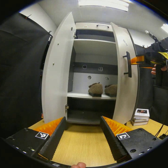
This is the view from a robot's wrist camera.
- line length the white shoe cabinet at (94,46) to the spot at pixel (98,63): 0.196 m
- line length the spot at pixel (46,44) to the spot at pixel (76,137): 1.214 m
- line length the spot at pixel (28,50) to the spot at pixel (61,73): 0.661 m
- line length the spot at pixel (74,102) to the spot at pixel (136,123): 0.582 m
